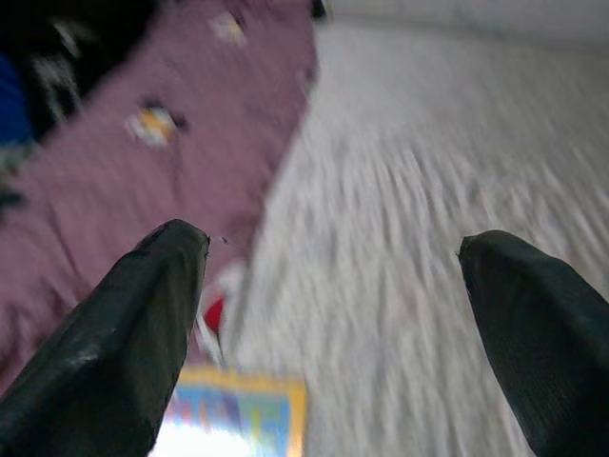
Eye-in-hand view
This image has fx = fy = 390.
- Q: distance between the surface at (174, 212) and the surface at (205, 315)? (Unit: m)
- 0.181 meters
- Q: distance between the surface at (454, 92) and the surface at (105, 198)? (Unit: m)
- 0.802 meters
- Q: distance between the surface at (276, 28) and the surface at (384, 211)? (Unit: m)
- 0.690 meters
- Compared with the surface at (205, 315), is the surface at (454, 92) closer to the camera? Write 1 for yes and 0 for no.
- 0
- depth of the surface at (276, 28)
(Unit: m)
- 1.043 meters
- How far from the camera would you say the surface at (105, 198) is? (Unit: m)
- 0.583 meters
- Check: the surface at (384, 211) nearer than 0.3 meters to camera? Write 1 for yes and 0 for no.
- 0
